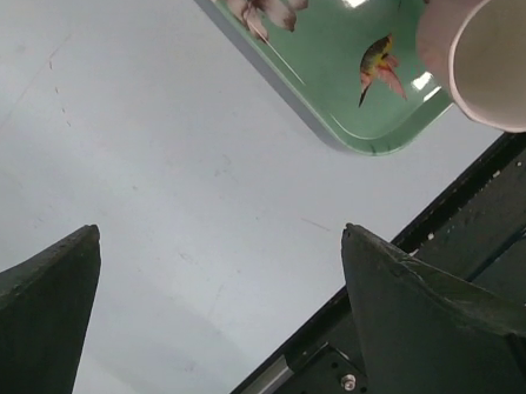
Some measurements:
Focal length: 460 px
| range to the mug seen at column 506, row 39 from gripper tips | 24.4 cm |
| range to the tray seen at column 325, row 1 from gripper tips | 26.3 cm |
